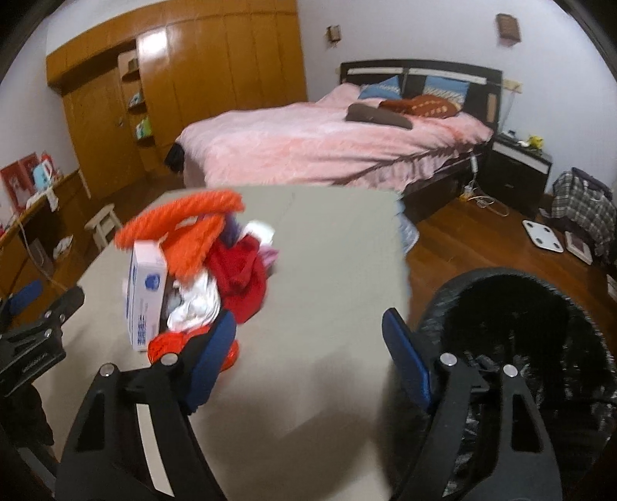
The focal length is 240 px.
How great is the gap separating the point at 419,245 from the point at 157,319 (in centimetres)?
108.0

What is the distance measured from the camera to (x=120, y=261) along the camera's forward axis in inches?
13.18

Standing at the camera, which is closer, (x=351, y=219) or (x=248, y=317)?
(x=248, y=317)

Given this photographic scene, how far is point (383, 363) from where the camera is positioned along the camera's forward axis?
179 mm

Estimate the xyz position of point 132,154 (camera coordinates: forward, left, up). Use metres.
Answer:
(2.407, 2.481, 1.380)

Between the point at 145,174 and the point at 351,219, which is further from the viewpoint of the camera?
the point at 145,174

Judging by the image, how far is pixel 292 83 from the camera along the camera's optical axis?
281.1cm

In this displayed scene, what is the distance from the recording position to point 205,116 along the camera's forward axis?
2426 millimetres

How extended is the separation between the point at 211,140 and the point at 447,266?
108.4 centimetres

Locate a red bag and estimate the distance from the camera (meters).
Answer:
[243,278], 0.203 meters

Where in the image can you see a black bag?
(517, 347)

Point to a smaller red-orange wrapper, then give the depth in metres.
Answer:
(174,343), 0.169 metres

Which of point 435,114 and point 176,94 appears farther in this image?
point 176,94

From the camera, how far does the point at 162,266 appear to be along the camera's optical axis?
0.592 feet

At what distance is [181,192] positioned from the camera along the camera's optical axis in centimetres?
53.0

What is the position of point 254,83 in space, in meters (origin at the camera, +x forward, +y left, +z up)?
(2.526, 0.739, 2.290)

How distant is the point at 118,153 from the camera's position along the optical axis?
227.4cm

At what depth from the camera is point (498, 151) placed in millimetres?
1131

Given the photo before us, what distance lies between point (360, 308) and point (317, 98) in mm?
3528

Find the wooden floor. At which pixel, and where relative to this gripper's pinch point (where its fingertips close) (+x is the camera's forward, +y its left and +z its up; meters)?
(482,239), offset (0.885, -0.923, 0.107)
